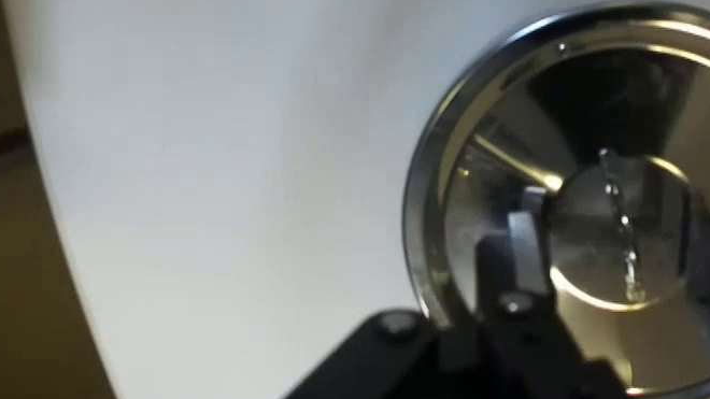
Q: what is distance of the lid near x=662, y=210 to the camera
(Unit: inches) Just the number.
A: 6.6
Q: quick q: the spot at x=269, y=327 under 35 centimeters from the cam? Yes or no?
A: yes
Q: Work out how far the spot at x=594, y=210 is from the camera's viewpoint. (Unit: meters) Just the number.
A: 0.170
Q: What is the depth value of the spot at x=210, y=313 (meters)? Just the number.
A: 0.202
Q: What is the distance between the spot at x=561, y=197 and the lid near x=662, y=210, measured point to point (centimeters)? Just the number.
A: 2.2
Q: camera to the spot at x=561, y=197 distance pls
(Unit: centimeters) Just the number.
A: 17.1
